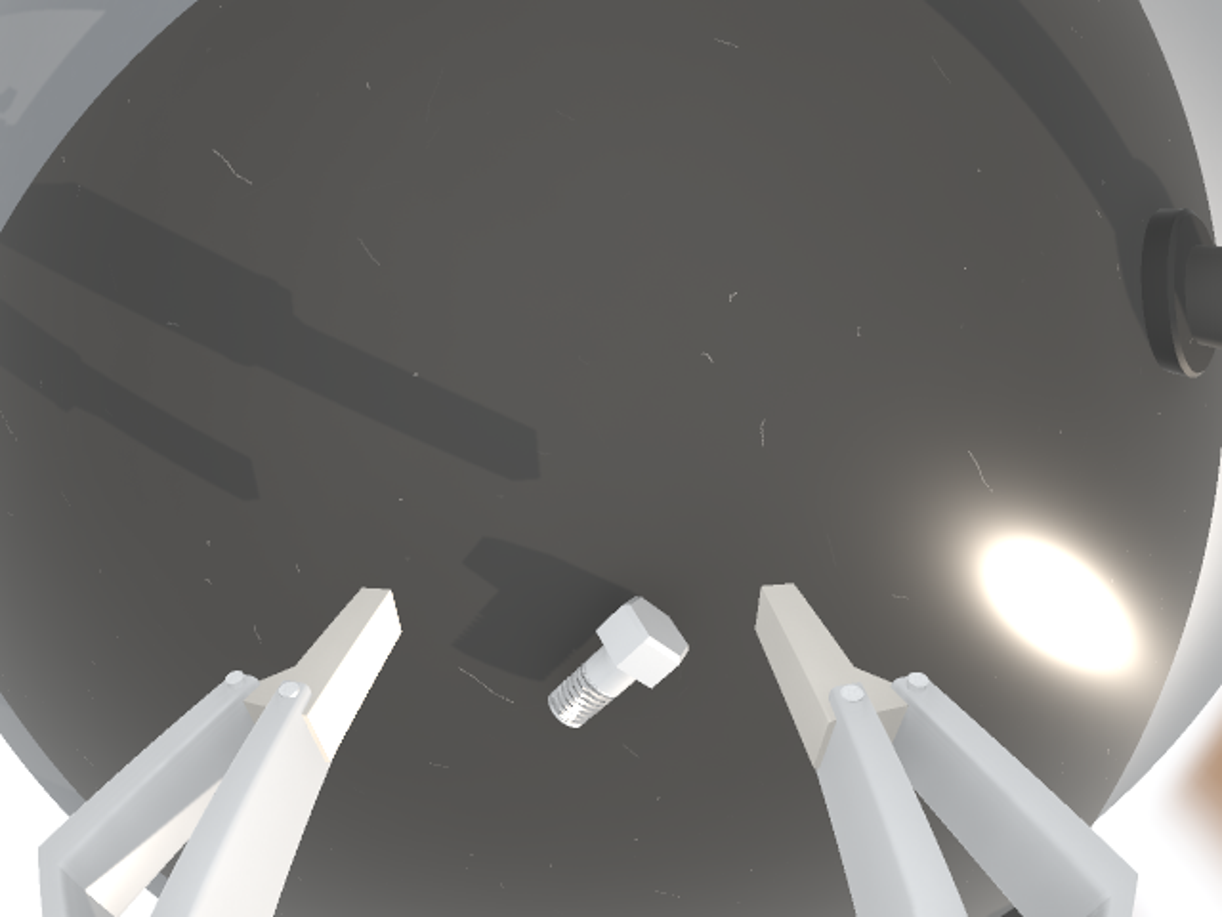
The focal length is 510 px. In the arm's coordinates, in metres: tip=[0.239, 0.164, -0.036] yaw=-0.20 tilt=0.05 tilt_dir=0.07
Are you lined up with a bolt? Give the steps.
Bolt: pixel (632, 650)
Going straight down, the gripper lands at: (573, 558)
Error right in the picture ≈ 0.017 m
Error up in the picture ≈ -0.018 m
Picture right, in the arm's axes = (cos(yaw), sin(yaw)) = (cos(-0.20), sin(-0.20)) = (0.980, -0.199)
Picture up, in the arm's axes = (-sin(yaw), cos(yaw)) = (0.199, 0.980)
Move = error right * picture right + error up * picture up = 0.017 * (0.980, -0.199) + (-0.018) * (0.199, 0.980) = (0.013, -0.021) m
Target = tip + move = (0.239, 0.164) + (0.013, -0.021) = (0.252, 0.143) m
Distance to move = sqrt(0.013^2 + (-0.021)^2) = 0.025 m
Lined up (within 0.02 m)? 0.025 >= 0.02, so no
